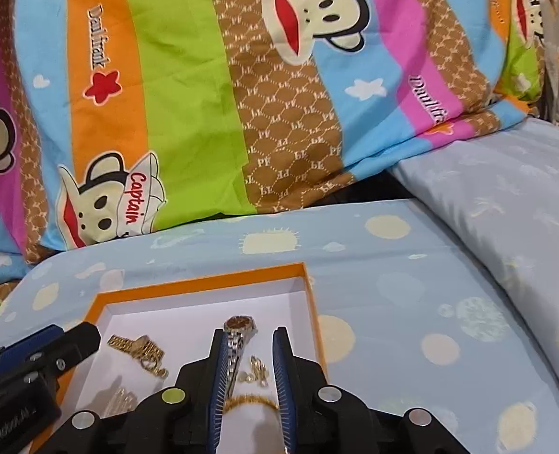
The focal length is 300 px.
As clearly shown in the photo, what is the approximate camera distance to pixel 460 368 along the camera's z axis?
0.165 meters

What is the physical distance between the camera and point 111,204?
0.416 metres

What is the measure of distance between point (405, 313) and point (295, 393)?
176 millimetres

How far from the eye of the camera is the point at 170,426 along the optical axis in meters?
0.060

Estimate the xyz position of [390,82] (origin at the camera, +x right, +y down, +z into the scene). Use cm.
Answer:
(18.4, -23.9, 41.9)

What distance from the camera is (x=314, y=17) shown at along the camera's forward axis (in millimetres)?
431

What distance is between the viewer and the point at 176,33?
1.362 feet

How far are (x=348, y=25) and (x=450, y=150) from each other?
0.894 ft

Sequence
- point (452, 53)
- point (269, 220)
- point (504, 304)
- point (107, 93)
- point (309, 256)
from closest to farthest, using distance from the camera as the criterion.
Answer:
1. point (504, 304)
2. point (309, 256)
3. point (269, 220)
4. point (107, 93)
5. point (452, 53)

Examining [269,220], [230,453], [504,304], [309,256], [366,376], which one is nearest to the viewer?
[230,453]

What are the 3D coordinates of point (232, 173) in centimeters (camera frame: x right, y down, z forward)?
(-6.5, -7.8, 41.7)

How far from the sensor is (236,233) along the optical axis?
361 millimetres

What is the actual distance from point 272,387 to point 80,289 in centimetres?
27.9

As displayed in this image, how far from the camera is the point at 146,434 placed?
5.3cm

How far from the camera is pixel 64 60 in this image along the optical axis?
1.235 ft

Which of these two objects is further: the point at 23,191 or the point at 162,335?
the point at 23,191

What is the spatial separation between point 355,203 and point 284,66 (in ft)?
0.829

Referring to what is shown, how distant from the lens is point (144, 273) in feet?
1.021

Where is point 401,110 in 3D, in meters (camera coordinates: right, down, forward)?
(0.200, -0.195, 0.433)

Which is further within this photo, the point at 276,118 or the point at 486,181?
the point at 276,118

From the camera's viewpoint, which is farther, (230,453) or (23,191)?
(23,191)

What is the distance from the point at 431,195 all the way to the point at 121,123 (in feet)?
1.521

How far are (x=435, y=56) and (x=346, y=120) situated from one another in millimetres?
285
